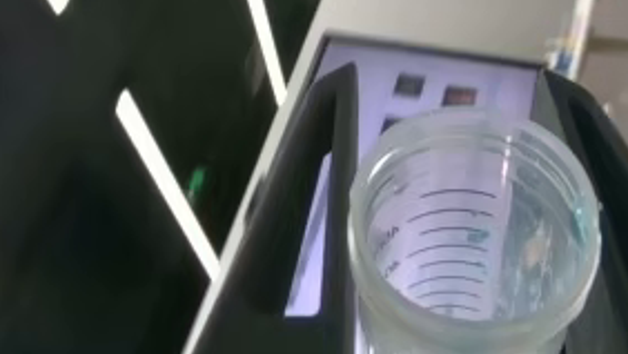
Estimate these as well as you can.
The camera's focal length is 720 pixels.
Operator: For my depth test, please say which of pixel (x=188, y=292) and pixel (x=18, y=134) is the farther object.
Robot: pixel (x=188, y=292)
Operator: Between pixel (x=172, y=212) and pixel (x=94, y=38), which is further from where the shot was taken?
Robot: pixel (x=172, y=212)
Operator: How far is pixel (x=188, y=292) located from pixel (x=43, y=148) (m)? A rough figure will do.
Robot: 1.6 m
